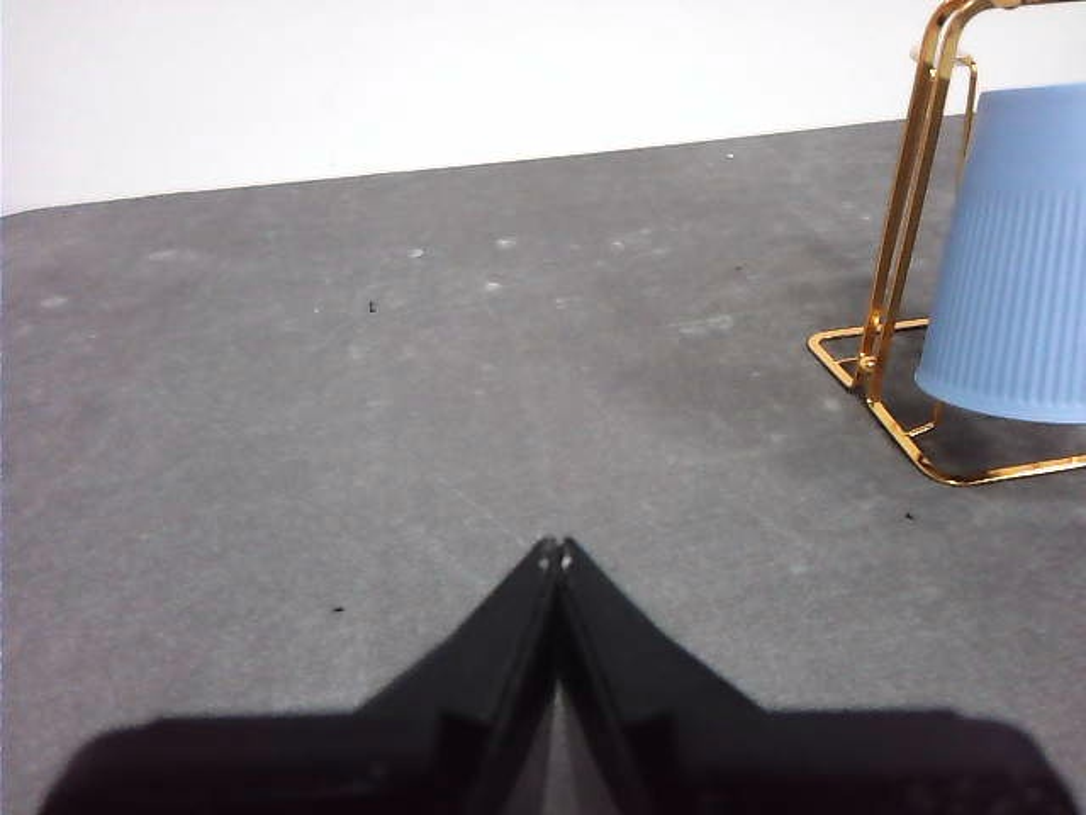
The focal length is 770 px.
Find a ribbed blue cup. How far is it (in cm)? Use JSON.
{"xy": [1005, 347], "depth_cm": 26.6}
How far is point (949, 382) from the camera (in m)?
0.28
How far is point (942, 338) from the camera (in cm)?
28.8
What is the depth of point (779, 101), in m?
0.72
